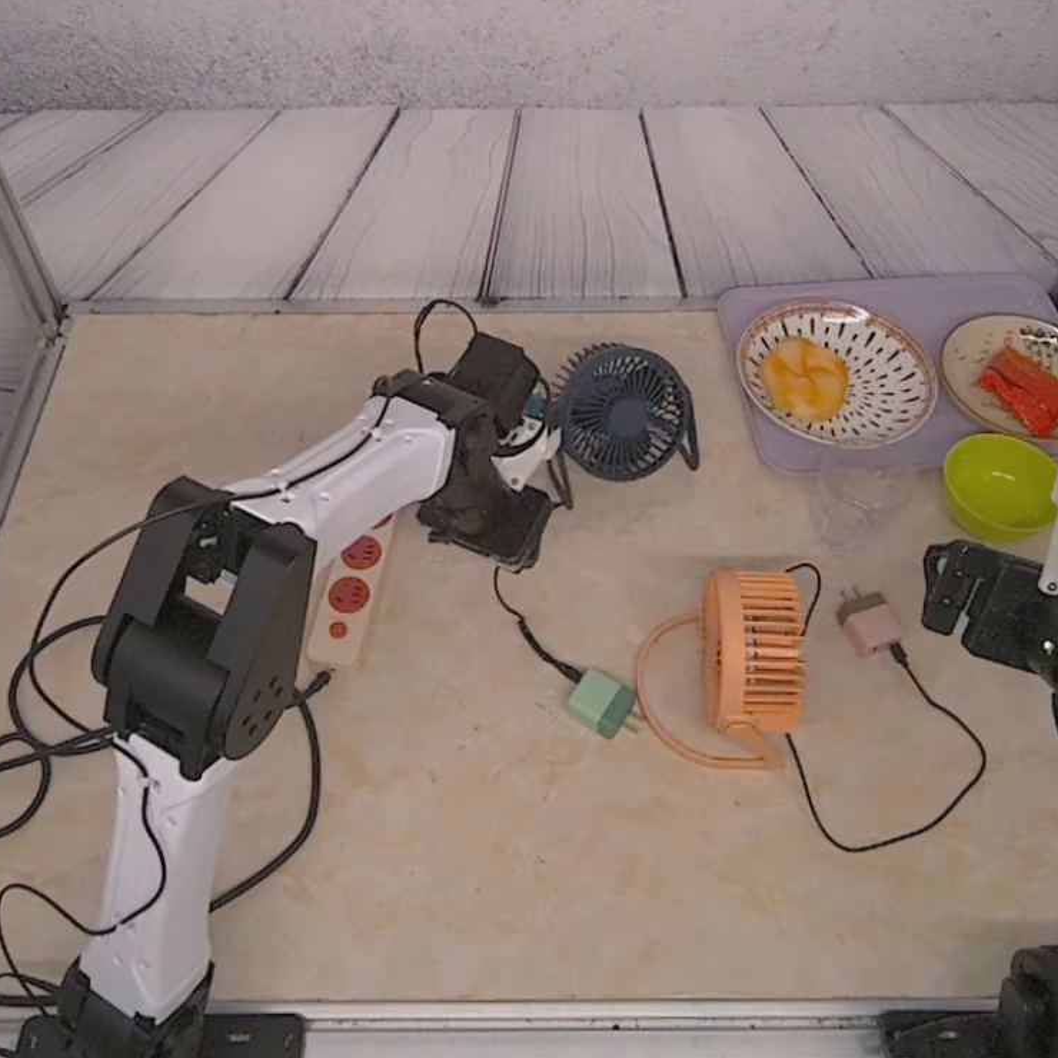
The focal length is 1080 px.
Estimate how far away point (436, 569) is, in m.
1.014
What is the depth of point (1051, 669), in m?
0.652
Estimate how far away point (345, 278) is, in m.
1.246
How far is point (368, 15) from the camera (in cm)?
100.6
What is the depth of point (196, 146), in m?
1.113
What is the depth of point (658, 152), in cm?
111.6
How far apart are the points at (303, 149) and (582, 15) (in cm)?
31.6
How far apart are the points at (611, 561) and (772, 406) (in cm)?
24.1
